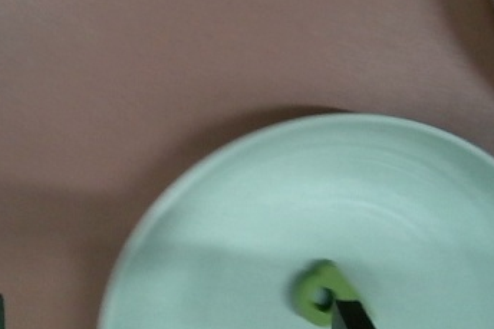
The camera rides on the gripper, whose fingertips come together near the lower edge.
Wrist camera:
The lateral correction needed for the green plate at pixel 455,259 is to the right.
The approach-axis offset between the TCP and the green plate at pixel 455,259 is 77 mm.
